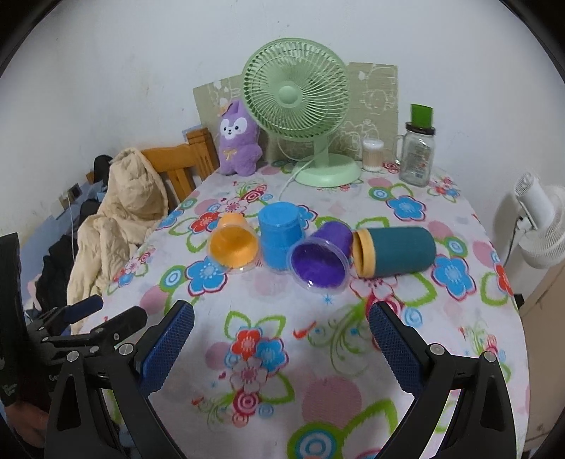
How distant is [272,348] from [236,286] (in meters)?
0.11

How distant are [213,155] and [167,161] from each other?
0.672 ft

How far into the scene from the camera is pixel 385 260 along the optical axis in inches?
9.37

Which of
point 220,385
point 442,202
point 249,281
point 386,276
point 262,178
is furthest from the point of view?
point 262,178

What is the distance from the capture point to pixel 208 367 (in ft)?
0.69

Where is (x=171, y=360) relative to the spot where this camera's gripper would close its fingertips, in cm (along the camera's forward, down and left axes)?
(-5.0, 1.8, 5.1)

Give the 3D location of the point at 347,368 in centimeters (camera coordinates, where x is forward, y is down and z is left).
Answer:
(19.1, 13.2, -6.9)

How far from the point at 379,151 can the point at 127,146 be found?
3.199 feet

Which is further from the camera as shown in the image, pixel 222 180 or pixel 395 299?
pixel 222 180

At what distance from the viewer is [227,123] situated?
20.70 inches

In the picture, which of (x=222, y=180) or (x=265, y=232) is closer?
(x=265, y=232)

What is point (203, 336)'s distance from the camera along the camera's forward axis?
243mm

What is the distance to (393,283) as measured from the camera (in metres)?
0.26

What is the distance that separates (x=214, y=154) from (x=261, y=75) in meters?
0.39

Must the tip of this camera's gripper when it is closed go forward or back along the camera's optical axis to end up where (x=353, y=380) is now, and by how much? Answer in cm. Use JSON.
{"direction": "forward", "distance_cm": 5.0}

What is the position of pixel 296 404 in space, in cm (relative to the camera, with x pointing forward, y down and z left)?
(17.1, 16.1, -1.5)

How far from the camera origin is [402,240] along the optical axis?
242 mm

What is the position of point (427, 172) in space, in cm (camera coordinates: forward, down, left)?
(39.4, -15.6, -33.2)

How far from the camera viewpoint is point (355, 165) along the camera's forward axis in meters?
0.49

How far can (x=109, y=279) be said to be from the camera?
1.334ft

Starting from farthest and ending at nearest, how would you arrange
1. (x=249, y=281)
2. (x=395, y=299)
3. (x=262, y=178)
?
(x=262, y=178)
(x=249, y=281)
(x=395, y=299)

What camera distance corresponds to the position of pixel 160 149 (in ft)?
2.20

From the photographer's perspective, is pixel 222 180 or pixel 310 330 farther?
pixel 222 180

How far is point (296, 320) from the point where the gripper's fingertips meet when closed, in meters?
0.13

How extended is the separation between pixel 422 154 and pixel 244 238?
1.357 ft

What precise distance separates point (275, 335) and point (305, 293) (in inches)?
2.67

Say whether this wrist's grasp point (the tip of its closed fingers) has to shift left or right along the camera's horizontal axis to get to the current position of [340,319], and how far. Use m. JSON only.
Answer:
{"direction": "right", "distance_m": 0.068}
